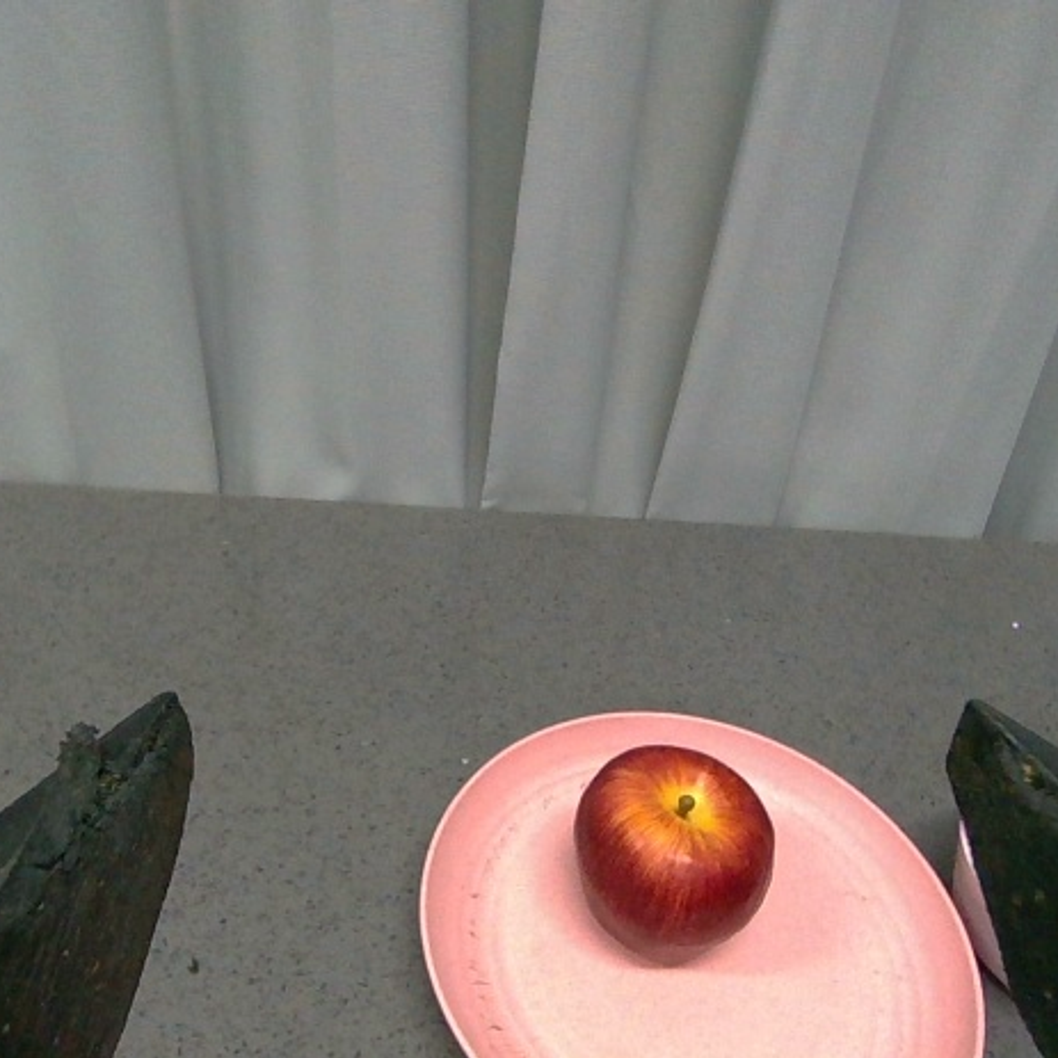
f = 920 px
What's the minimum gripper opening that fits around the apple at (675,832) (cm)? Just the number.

8.2

